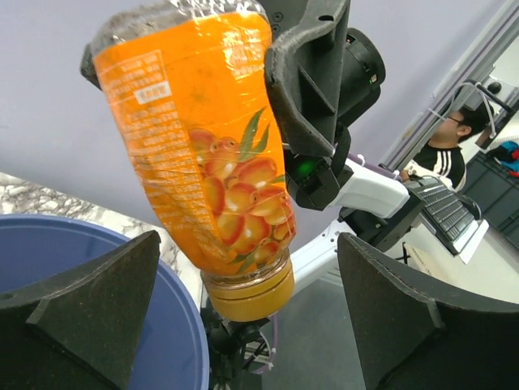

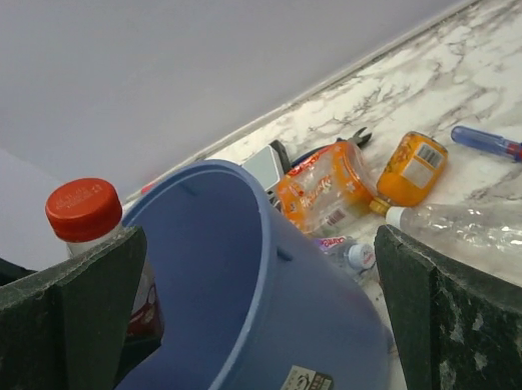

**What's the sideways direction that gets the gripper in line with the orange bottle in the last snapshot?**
Right.

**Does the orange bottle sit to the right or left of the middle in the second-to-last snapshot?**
Left.

